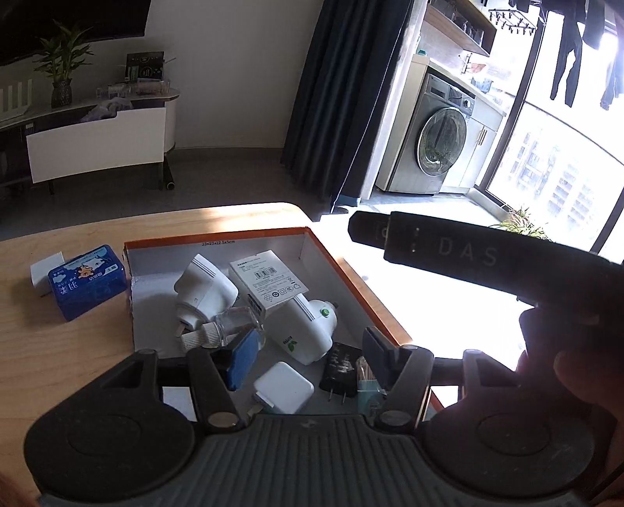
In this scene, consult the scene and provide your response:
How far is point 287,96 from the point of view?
1.44 m

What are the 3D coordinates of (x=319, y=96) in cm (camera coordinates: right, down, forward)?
(4.2, -79.4, 119.6)

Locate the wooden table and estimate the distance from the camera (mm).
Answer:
(78, 351), 203 mm

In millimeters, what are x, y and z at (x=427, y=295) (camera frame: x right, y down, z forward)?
(471, 116, 1109)

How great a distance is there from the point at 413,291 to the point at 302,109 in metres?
1.07

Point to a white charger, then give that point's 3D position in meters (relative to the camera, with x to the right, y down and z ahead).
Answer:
[283,386], at (-0.022, 0.093, 0.213)

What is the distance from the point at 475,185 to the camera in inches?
89.47

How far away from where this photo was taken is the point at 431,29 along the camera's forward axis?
156.1 centimetres

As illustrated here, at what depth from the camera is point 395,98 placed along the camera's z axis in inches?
44.35

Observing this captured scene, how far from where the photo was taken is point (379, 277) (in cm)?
110.1

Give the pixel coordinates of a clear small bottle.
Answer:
(222, 328)

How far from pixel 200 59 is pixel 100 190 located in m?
0.80

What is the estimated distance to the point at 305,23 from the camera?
3.791 ft

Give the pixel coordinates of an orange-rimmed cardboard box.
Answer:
[343,269]

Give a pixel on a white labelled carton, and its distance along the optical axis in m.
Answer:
(269, 283), 0.300 m

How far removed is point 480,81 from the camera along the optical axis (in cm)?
188.5

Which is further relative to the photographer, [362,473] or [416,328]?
[416,328]

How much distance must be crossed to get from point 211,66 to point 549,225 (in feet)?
8.78

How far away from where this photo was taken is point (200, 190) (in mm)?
1236

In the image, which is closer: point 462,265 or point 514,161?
point 462,265

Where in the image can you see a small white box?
(45, 273)

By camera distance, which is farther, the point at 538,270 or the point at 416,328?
the point at 416,328

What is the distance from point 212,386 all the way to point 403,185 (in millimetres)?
1846
